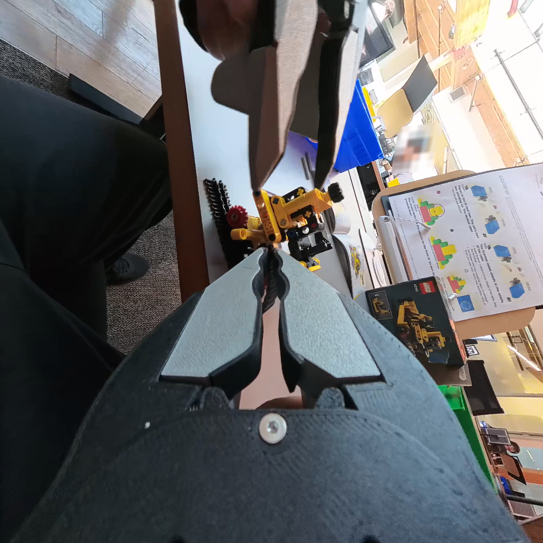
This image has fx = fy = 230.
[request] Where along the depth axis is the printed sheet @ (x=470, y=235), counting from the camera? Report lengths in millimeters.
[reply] about 467 mm
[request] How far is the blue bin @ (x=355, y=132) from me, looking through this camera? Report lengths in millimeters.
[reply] about 418 mm
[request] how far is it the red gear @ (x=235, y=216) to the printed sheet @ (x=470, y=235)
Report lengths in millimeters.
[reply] about 530 mm
